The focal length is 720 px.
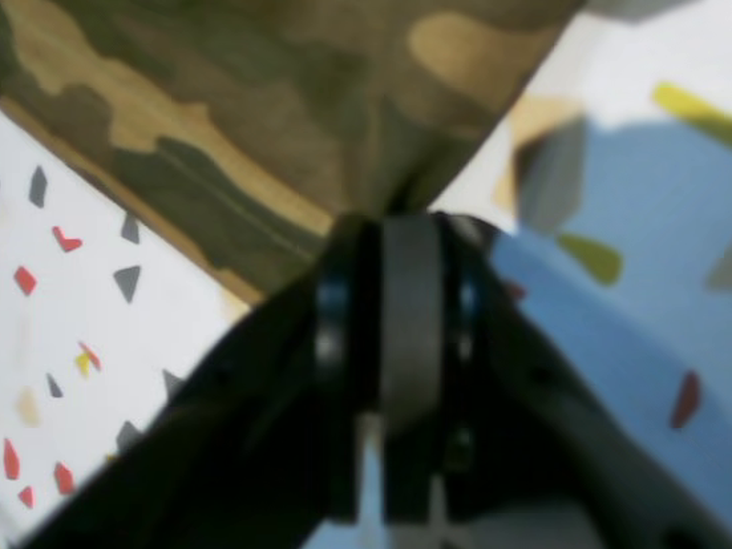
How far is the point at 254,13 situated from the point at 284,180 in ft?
0.099

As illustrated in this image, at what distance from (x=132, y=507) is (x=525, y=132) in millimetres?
77

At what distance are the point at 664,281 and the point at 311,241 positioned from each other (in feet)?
0.212

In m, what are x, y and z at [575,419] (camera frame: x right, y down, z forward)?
(0.023, 0.016, 0.077)

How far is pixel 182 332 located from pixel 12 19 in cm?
8.4

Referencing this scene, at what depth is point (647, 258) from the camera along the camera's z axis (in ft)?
0.344

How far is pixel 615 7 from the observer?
10.0cm

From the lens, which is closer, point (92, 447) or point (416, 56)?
point (416, 56)

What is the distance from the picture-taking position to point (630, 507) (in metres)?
0.065

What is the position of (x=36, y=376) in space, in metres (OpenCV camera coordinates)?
(-0.092, 0.029, 0.204)

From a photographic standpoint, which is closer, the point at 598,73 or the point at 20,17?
the point at 598,73

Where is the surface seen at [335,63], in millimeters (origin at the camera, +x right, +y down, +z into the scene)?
(-5, -36, 127)

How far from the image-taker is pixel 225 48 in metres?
0.141

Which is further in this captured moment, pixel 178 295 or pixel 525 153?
pixel 178 295

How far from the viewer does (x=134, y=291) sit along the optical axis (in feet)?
0.567

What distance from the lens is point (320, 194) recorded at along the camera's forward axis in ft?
0.444

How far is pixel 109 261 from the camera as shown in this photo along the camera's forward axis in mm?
176

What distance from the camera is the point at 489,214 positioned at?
11.6 cm

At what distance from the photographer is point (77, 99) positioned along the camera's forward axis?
0.168 m
